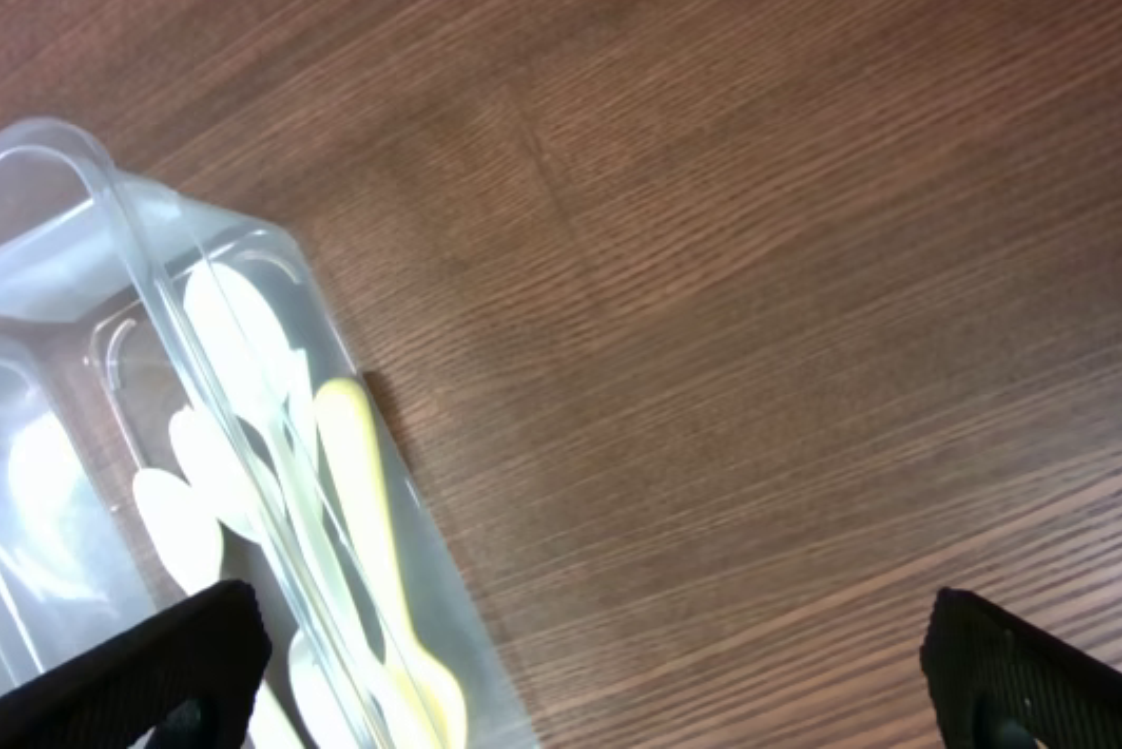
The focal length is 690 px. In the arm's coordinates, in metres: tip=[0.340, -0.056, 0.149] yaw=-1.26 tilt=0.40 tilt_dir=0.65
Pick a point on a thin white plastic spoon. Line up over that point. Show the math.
Thin white plastic spoon: pixel (180, 526)
Going straight down, the gripper lands at: (654, 439)
Offset right in the picture ≈ -0.187 m
Offset up in the picture ≈ -0.040 m
Picture right, in the arm's axes = (cos(yaw), sin(yaw)) = (cos(-1.26), sin(-1.26)) = (0.306, -0.952)
Picture up, in the arm's axes = (-sin(yaw), cos(yaw)) = (0.952, 0.306)
Move = offset right * picture right + offset up * picture up = -0.187 * (0.306, -0.952) + (-0.040) * (0.952, 0.306) = (-0.095, 0.166) m
Goal = tip + move = (0.340, -0.056) + (-0.095, 0.166) = (0.245, 0.110) m
Distance to move = sqrt((-0.095)^2 + 0.166^2) = 0.191 m
Lined up before the move (within 0.02 m)? 0.191 >= 0.02, so no
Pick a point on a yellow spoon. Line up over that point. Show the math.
Yellow spoon: pixel (427, 684)
Going straight down, the gripper lands at: (654, 439)
Offset right in the picture ≈ -0.083 m
Offset up in the picture ≈ -0.094 m
Picture right, in the arm's axes = (cos(yaw), sin(yaw)) = (cos(-1.26), sin(-1.26)) = (0.306, -0.952)
Picture up, in the arm's axes = (-sin(yaw), cos(yaw)) = (0.952, 0.306)
Move = offset right * picture right + offset up * picture up = -0.083 * (0.306, -0.952) + (-0.094) * (0.952, 0.306) = (-0.115, 0.050) m
Goal = tip + move = (0.340, -0.056) + (-0.115, 0.050) = (0.225, -0.006) m
Distance to move = sqrt((-0.115)^2 + 0.050^2) = 0.125 m
Lined up before the move (within 0.02 m)? 0.125 >= 0.02, so no
